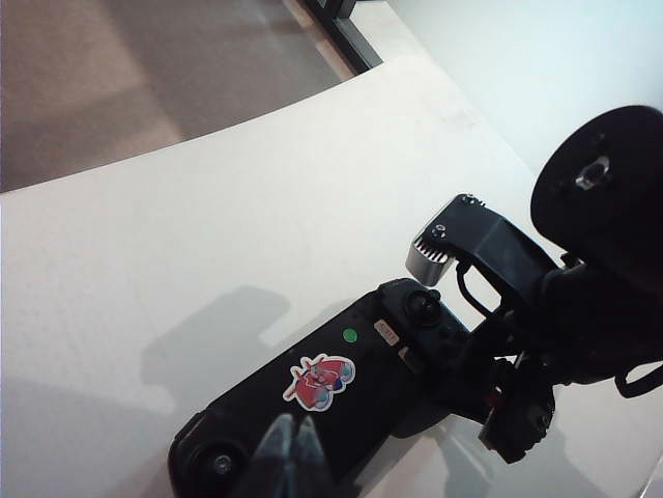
How far does the red sticker sit from the gripper fingertips in meters? Tell me briefly.

Something like 0.205 m.

